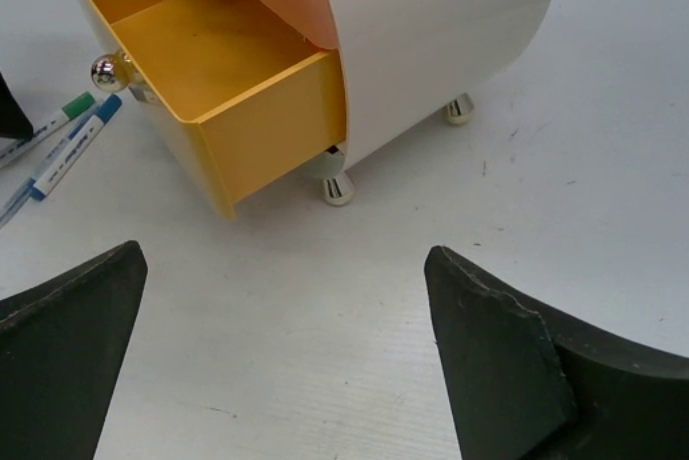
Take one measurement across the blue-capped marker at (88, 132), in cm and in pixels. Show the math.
Physical size ≈ 12.1 cm
Opposite edges: (34, 197), (118, 97)
Apparent size = √((118 - 34)² + (197 - 97)²) = 131 px
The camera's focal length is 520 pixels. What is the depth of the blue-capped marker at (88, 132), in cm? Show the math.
Depth = focal length · physical size / apparent size = 520 · 12.1 / 131 = 48.0 cm
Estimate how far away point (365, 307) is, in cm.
36.0
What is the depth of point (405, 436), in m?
0.311
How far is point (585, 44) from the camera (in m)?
0.474
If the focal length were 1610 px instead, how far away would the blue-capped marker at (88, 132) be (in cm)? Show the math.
Depth = focal length · physical size / apparent size = 1610 · 12.1 / 131 = 148.7 cm
